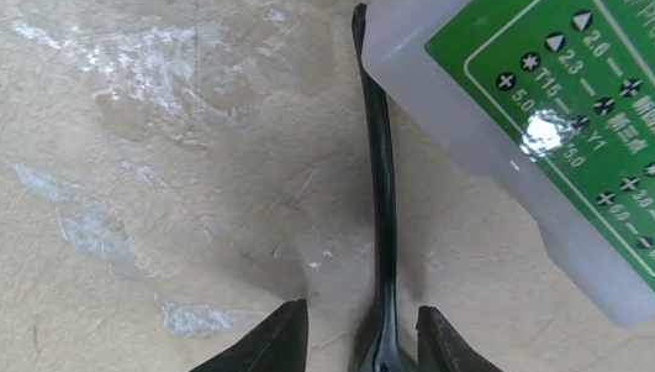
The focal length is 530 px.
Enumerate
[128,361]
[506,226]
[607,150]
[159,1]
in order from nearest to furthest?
1. [607,150]
2. [159,1]
3. [506,226]
4. [128,361]

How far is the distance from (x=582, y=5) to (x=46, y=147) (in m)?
0.121

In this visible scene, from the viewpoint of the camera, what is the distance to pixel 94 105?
0.427 ft

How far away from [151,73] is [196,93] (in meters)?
0.010

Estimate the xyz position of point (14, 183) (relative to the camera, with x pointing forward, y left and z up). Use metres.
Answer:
(0.139, 0.076, 0.000)

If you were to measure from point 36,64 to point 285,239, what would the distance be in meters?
0.069

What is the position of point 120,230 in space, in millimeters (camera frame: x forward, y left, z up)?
(145, 54, -12)

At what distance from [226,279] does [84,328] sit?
4.6 cm

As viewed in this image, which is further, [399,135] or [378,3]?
[399,135]

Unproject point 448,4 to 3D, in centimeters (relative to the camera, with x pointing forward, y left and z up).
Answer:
(7.5, -1.7, 2.6)

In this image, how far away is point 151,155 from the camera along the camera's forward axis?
13.5 cm

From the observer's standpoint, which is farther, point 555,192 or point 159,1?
point 159,1

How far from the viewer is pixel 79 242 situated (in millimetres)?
147

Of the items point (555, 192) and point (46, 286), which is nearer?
point (555, 192)

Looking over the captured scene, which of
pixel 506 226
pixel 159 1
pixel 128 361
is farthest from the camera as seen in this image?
pixel 128 361

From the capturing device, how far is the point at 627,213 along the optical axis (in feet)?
0.294

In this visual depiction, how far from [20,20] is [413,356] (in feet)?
0.436

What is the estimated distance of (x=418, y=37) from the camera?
0.078 metres

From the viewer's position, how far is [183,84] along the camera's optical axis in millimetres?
127

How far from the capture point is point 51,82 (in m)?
0.128

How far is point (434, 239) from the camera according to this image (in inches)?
5.70

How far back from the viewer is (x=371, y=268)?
149 mm

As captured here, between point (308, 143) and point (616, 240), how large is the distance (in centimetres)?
7.3
